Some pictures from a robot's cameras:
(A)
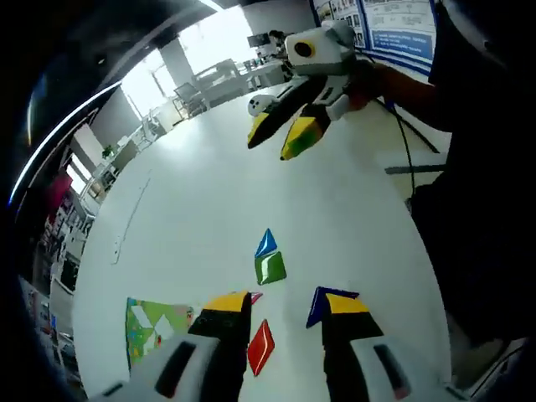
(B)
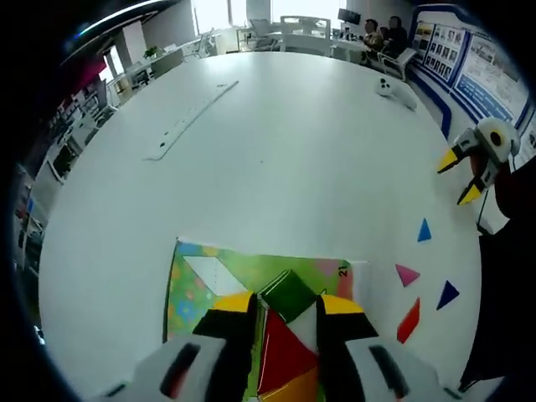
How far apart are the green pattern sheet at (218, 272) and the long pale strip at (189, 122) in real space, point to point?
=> The distance is about 291 millimeters.
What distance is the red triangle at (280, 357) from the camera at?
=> Maybe 102 millimeters.
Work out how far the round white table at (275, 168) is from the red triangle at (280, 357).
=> 200 millimeters
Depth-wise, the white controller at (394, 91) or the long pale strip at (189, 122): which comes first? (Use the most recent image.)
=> The long pale strip, it seems.
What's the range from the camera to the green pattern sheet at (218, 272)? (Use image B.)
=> Its depth is about 131 millimeters.
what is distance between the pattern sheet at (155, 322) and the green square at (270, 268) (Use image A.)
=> Straight line: 176 millimeters.
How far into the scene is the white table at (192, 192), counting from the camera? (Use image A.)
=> Its depth is about 316 millimeters.
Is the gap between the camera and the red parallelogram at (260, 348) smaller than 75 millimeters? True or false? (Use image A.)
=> false
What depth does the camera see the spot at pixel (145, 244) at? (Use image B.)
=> Looks like 169 millimeters.
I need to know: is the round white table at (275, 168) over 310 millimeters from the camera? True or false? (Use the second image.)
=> false
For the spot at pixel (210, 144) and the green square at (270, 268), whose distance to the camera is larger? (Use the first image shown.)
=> I'd go with the spot at pixel (210, 144).
